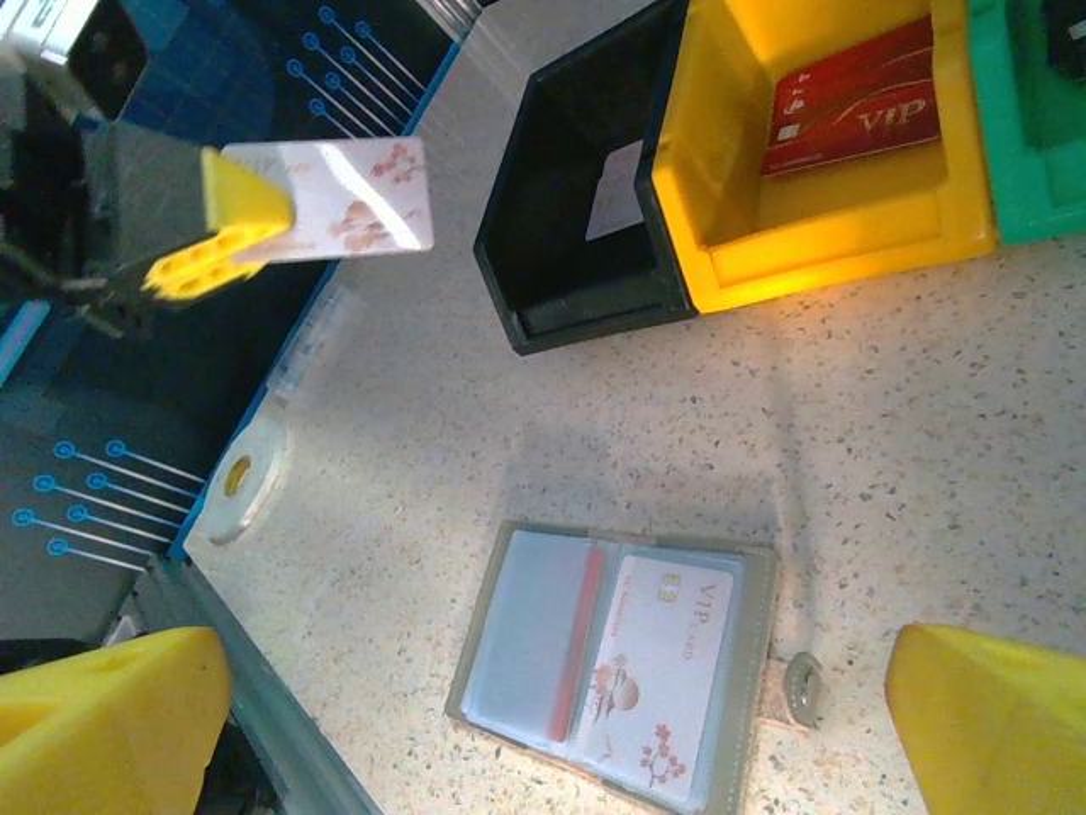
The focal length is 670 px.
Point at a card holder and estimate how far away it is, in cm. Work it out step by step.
Pixel: (620, 654)
Endpoints: (589, 771), (634, 535)
Size in pixels = √((634 − 589)² + (771 − 535)²) = 240 px
True size ≈ 9.8 cm
Depth = focal length × true size ÷ size in pixels = 670 × 9.8 ÷ 240 = 27.4 cm
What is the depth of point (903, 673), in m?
0.09
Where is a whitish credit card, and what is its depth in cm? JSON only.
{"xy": [666, 680], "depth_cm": 26.3}
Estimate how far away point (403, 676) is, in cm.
37.7
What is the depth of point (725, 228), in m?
0.32
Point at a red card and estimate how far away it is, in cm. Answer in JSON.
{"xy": [854, 97], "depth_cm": 32.9}
